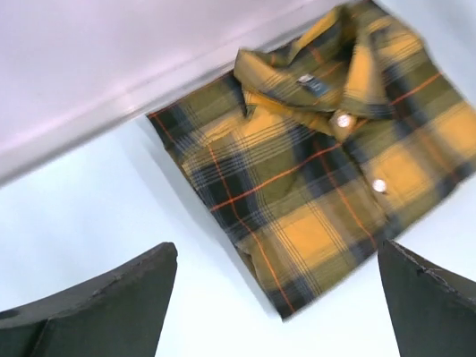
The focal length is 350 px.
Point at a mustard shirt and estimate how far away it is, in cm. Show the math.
Position in the image: (322, 178)
Opposite edges: (265, 52), (396, 236)
Size in pixels = sqrt((396 - 265)**2 + (236 - 52)**2) = 226 px
Physical size ~ 23.3 cm
Distance = focal length * physical size / size in pixels = 350 * 23.3 / 226 = 36.1 cm
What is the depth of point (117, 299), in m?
0.097
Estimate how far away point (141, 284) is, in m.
0.113
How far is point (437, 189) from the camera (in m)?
0.370
